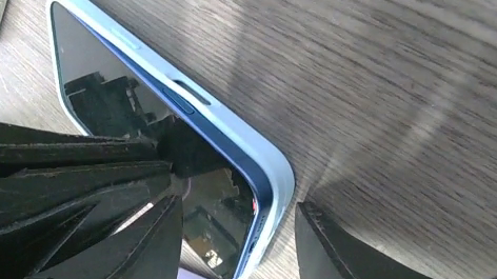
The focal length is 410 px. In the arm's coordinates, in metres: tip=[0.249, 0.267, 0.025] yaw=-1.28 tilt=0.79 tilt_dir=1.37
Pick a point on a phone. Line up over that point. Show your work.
Phone: pixel (119, 91)
Where the gripper would land: (242, 206)
Gap right in the image: about -0.075 m
Gap up in the image: about 0.025 m
Image right, in the arm's axes = (cos(yaw), sin(yaw)) = (cos(-1.28), sin(-1.28)) = (0.287, -0.958)
Image up, in the arm's axes = (-sin(yaw), cos(yaw)) = (0.958, 0.287)
Move = gap right * image right + gap up * image up = -0.075 * (0.287, -0.958) + 0.025 * (0.958, 0.287) = (0.002, 0.079) m
Target = tip + move = (0.249, 0.267) + (0.002, 0.079) = (0.251, 0.346) m
Length of the move = sqrt(0.002^2 + 0.079^2) = 0.079 m
Lined up to begin with (within 0.02 m)? 0.079 >= 0.02, so no
